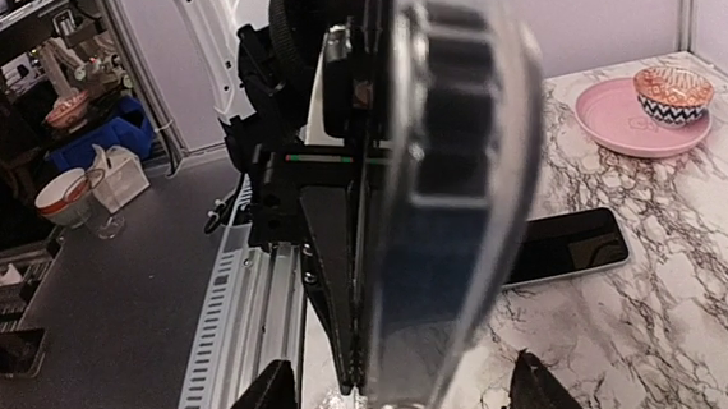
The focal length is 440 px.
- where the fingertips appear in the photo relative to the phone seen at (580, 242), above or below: below
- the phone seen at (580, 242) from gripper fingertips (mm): 357
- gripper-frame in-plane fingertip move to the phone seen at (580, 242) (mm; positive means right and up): 179, -161
